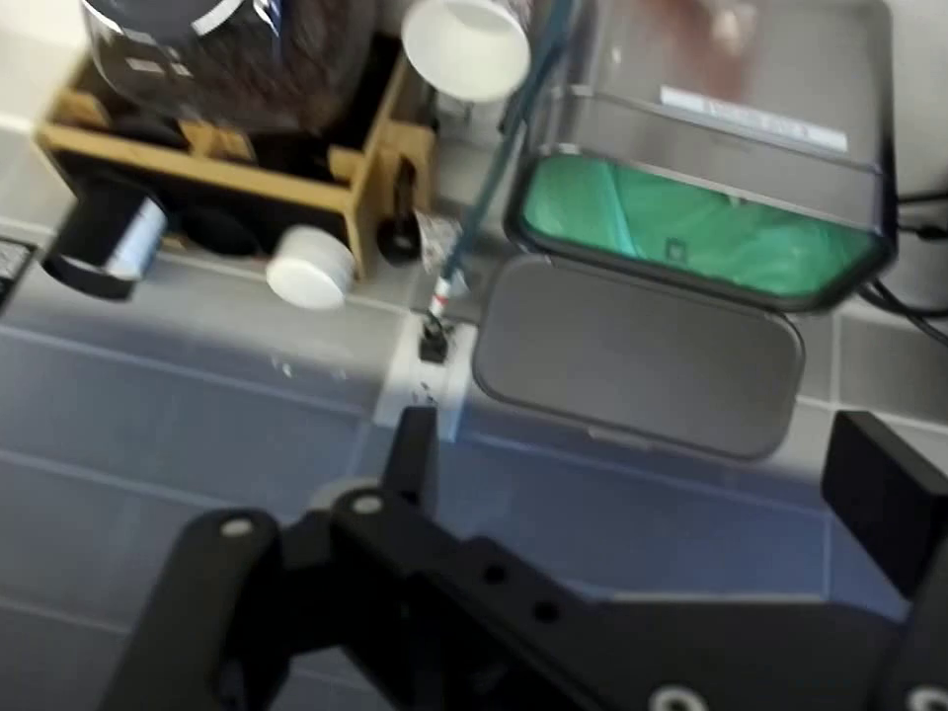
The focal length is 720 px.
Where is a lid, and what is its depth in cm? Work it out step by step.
Pixel: (634, 356)
Edges: (484, 319), (794, 398)
Span in pixels = √((794 − 484)² + (398 − 319)²) = 320 px
Actual span ≈ 22.9 cm
Distance from the camera = focal length × actual span / span in pixels = 720 × 22.9 / 320 = 51.5 cm
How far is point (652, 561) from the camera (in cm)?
58.3
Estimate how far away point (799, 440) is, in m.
0.625
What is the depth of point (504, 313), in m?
0.512
